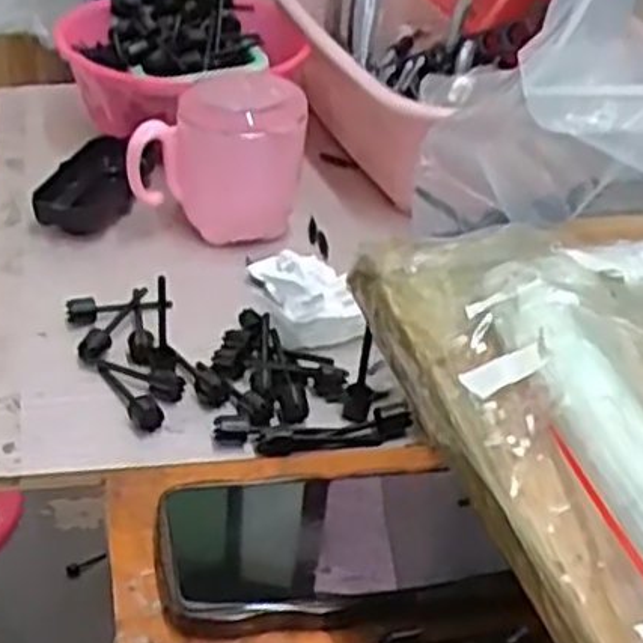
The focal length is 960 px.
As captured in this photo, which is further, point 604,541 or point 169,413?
point 169,413

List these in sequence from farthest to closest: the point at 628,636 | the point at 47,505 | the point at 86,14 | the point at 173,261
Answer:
the point at 47,505
the point at 86,14
the point at 173,261
the point at 628,636

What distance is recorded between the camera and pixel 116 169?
0.70m

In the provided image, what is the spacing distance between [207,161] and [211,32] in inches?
5.84

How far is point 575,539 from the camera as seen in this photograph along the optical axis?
0.26 metres

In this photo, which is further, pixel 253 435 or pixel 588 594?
pixel 253 435

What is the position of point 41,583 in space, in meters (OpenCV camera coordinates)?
(-0.384, 0.359, 1.261)

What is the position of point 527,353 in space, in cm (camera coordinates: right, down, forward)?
(6.2, 1.1, 31.3)

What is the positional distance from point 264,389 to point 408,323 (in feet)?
0.57

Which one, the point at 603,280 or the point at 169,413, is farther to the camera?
the point at 169,413

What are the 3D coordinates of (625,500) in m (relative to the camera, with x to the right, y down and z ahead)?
(0.077, 0.047, 0.261)

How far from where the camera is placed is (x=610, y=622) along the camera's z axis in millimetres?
239

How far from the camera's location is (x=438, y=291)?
0.36 m

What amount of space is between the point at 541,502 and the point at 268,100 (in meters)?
0.39

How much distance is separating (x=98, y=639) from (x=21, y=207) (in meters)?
0.70

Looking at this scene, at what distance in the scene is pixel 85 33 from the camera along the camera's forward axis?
76.7cm

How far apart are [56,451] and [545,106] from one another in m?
0.28

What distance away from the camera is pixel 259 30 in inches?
29.54

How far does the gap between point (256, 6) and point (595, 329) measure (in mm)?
518

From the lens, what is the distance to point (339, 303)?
55.6 centimetres

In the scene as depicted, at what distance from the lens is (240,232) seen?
64.1cm

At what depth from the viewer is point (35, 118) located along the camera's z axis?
816 millimetres

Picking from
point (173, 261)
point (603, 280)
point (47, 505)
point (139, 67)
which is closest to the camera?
point (603, 280)
